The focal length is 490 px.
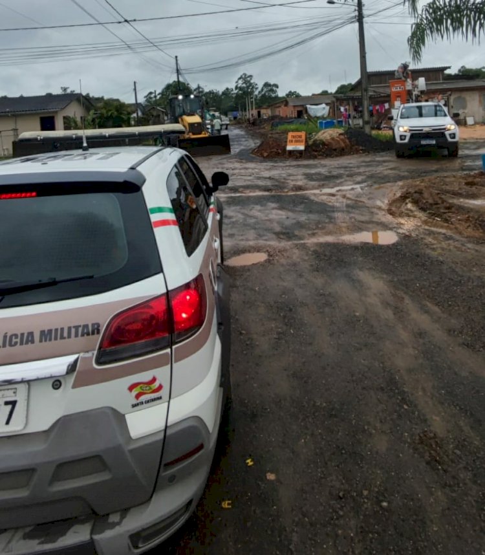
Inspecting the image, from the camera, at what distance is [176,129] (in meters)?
19.2

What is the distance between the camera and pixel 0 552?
1.85 metres

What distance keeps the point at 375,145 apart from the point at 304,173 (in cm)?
910

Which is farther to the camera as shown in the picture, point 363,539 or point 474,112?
point 474,112

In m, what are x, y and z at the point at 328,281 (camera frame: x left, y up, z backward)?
(-1.05, -0.05, -5.97)

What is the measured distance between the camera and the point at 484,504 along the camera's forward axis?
2570 millimetres

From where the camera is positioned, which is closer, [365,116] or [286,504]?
[286,504]

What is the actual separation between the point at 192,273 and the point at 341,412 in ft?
5.92

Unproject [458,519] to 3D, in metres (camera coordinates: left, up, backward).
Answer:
(-1.10, -1.24, -2.49)

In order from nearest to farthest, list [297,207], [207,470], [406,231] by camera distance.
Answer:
[207,470] → [406,231] → [297,207]

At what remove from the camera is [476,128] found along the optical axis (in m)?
36.5

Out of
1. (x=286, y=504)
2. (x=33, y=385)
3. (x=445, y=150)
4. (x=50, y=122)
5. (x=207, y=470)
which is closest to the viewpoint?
(x=33, y=385)

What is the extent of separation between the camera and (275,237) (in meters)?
8.21

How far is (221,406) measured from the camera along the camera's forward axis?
2592mm

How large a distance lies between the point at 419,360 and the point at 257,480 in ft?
6.32

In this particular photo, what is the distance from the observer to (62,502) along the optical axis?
1.88m

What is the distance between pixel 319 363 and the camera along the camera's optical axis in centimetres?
410

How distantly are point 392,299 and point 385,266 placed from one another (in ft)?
3.70

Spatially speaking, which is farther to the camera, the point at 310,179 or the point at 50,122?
the point at 50,122

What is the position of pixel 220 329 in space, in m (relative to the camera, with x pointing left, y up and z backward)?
(0.12, -0.29, -2.71)

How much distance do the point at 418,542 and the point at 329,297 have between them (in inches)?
129

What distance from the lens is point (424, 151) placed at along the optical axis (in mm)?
17906

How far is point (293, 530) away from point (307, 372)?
1.60m
